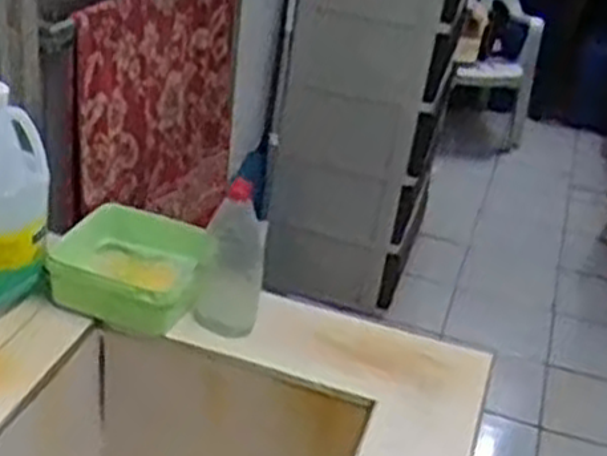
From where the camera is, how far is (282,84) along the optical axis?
270.6 cm

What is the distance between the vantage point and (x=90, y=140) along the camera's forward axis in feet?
5.571

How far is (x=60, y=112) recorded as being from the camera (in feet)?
5.193

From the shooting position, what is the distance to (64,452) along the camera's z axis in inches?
56.69

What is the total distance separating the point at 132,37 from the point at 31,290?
0.593 metres

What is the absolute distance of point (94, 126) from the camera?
5.561 ft

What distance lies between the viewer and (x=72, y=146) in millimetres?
1656

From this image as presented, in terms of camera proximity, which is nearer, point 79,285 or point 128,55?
point 79,285

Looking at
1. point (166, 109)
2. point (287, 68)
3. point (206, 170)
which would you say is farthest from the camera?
point (287, 68)

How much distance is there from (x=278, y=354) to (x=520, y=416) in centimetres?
160.6

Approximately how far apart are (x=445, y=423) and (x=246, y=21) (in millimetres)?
1430

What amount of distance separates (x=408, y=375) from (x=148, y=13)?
0.866 meters

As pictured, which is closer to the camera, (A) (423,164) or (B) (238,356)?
(B) (238,356)

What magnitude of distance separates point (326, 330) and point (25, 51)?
60.7 centimetres

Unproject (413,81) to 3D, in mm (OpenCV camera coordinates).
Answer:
(272, -361, 2450)

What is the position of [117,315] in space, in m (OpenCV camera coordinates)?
(-0.252, 0.119, 1.309)

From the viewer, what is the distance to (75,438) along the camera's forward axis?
143.2 cm

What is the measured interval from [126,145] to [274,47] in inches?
37.02

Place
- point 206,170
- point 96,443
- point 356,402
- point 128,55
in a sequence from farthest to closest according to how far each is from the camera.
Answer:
point 206,170 → point 128,55 → point 96,443 → point 356,402

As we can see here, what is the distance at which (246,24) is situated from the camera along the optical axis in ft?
7.992

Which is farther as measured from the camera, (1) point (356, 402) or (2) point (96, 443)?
(2) point (96, 443)

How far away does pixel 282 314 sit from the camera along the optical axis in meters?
1.363

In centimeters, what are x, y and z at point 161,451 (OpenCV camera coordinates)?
(-21.0, 32.9, 142.6)
